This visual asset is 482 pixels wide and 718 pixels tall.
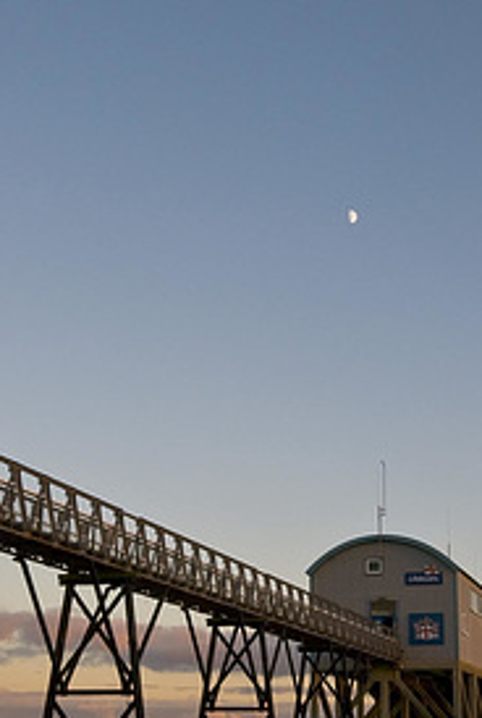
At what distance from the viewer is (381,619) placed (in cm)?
4983

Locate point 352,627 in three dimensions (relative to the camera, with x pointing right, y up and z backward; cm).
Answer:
(426, -1035, -4489)

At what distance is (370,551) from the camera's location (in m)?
50.2

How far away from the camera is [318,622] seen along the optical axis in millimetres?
41025

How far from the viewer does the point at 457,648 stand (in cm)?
4932

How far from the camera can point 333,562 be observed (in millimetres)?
50640

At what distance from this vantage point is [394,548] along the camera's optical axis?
4997 cm

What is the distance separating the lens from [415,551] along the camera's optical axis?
49.6 meters

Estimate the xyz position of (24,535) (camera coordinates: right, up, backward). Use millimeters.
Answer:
(-4747, -3925, -25830)

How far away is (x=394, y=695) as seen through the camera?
173ft

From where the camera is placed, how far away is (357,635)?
45.1 m
